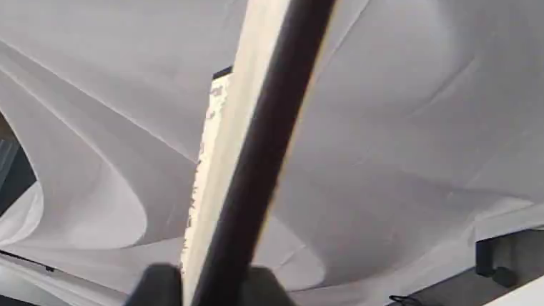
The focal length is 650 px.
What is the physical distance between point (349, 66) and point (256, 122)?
134.7cm

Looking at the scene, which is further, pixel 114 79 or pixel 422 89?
pixel 114 79

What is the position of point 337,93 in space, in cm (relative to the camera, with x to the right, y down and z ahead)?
(14.9, -13.6, 150.8)

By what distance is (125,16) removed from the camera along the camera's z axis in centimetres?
142.6

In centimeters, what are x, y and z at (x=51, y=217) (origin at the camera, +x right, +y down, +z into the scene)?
(-75.8, 22.3, 217.3)

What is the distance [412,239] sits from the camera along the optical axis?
1.969 m

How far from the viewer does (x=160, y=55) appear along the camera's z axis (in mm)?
1512

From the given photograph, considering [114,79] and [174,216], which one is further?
[174,216]

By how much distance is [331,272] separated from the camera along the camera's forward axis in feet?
7.329

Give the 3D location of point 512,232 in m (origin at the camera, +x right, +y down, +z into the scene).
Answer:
(0.622, 0.206, 1.771)

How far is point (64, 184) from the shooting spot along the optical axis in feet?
6.630

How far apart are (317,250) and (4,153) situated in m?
4.783

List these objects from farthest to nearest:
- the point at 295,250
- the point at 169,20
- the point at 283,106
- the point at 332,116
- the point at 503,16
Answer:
the point at 295,250
the point at 332,116
the point at 169,20
the point at 503,16
the point at 283,106

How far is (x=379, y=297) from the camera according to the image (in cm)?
229.7

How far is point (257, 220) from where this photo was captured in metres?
0.108

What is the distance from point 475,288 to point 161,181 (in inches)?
37.40

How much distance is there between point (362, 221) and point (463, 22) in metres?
0.819

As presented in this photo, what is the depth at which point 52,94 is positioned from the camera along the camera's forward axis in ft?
5.592

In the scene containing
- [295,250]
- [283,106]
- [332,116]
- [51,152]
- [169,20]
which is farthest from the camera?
[295,250]

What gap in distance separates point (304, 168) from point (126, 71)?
0.548 meters

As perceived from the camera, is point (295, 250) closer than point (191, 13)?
No

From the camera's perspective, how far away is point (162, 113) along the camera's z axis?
1.694 m

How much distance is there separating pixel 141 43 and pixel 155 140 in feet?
1.252
